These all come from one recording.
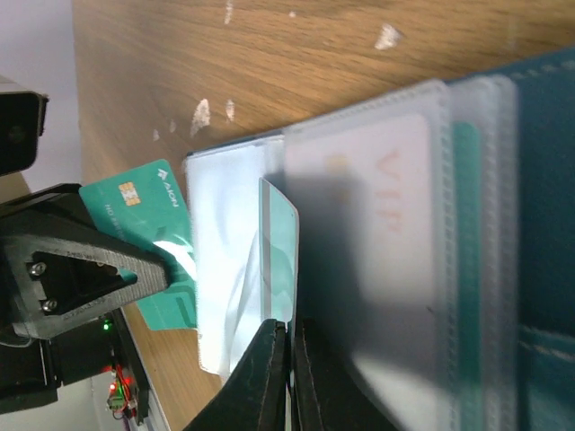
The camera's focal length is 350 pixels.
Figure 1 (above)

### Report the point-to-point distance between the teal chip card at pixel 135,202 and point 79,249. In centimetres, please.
3.4

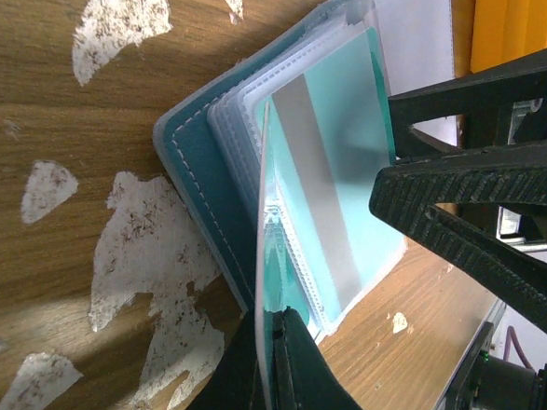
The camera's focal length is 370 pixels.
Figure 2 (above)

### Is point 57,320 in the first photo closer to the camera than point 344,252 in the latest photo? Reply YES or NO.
NO

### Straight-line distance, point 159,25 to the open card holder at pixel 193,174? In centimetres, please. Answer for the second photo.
3.2

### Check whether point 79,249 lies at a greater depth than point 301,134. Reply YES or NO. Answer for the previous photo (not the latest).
YES

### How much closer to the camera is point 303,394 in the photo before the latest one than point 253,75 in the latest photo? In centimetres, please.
2.6

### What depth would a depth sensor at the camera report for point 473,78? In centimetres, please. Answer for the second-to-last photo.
6.9

